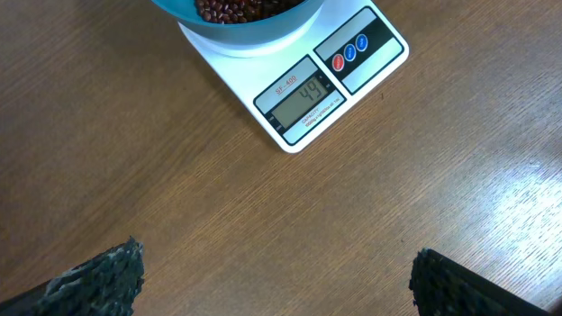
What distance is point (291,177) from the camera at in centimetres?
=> about 27.9 cm
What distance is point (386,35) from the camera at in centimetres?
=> about 27.1 cm
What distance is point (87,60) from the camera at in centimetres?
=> about 30.5 cm
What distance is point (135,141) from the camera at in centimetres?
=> about 29.1 cm
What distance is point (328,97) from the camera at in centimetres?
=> about 26.8 cm
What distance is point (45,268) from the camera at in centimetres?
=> about 28.1 cm
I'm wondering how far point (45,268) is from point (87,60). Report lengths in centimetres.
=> about 21.2 cm
